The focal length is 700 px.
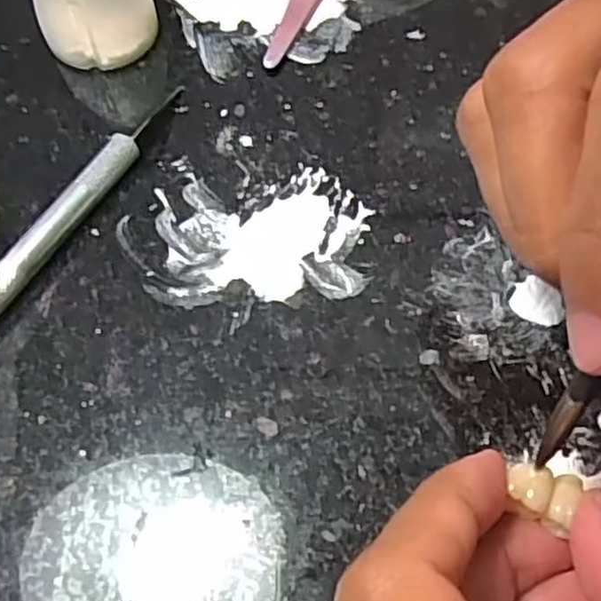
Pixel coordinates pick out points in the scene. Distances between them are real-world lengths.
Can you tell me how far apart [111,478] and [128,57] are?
128mm

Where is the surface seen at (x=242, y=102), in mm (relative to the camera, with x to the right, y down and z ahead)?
(-16, -56, 214)

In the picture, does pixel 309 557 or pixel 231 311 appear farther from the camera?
pixel 231 311

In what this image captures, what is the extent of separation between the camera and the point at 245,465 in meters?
0.157

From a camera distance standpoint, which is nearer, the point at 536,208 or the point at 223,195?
the point at 536,208

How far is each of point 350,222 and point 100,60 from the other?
9.1 cm

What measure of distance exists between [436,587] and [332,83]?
0.530 ft

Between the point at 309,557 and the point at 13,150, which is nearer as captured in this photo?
the point at 309,557

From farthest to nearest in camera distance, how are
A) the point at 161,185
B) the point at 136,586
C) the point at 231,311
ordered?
the point at 161,185 → the point at 231,311 → the point at 136,586

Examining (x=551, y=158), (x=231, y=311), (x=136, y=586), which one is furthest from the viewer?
(x=231, y=311)

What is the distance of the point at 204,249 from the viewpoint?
189 millimetres

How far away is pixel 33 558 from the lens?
14.9 cm

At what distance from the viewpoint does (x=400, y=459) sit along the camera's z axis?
0.156 meters

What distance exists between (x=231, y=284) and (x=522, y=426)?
0.080 meters

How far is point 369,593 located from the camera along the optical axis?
93 mm

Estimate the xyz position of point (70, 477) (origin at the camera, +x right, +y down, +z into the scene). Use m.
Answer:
(-0.052, 0.040, 0.158)

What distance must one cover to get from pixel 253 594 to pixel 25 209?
12.0 centimetres

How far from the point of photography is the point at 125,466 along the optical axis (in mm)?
159

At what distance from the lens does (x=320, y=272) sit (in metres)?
0.184

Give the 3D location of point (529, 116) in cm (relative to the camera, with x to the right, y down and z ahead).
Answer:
(3.8, -3.0, 12.0)

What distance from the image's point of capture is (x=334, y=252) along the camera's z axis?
18.7 centimetres

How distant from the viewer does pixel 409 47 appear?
0.223m

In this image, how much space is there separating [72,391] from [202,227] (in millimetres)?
55
